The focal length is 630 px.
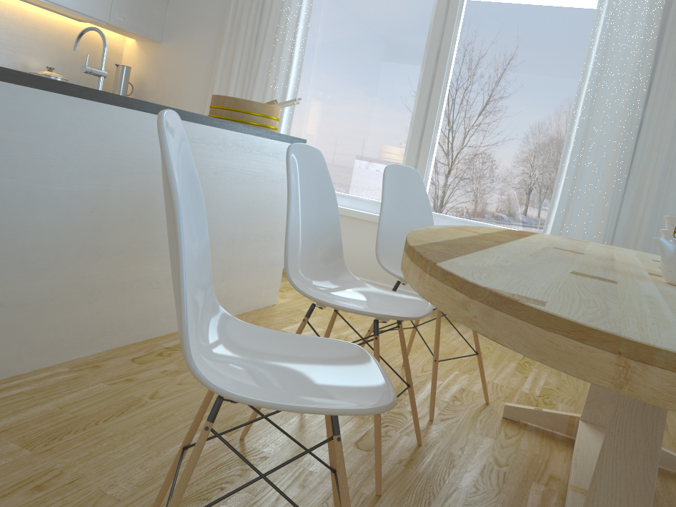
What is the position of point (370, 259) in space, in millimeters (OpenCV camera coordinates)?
(230, 41, 4490)

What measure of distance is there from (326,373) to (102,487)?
2.25 ft

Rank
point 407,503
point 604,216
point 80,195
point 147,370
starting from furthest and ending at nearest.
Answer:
point 604,216 > point 147,370 > point 80,195 > point 407,503

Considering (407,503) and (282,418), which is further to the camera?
(282,418)

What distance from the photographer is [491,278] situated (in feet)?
3.38

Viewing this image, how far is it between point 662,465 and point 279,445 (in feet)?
4.59

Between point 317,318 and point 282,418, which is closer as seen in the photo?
point 282,418

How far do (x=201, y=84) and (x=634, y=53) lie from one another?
312cm

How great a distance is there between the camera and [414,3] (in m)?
4.35

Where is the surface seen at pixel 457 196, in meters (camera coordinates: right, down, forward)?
(0.82, -0.39, 4.31)

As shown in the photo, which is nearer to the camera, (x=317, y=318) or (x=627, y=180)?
(x=317, y=318)

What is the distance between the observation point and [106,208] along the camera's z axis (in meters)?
2.22

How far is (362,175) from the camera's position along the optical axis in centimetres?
457

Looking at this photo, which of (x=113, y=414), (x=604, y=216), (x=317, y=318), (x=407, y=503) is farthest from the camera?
(x=604, y=216)

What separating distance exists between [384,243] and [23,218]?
4.37 feet

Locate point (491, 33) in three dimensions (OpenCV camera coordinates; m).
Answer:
(1.03, -1.47, 4.15)

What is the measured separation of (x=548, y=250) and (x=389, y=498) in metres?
0.82

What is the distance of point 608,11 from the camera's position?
3731 millimetres

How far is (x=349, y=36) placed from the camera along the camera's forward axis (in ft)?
14.9

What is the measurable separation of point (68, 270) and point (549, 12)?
3354mm

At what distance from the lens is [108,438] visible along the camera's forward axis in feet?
5.80

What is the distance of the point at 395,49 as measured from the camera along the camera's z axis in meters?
4.42

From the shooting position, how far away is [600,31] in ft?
12.3
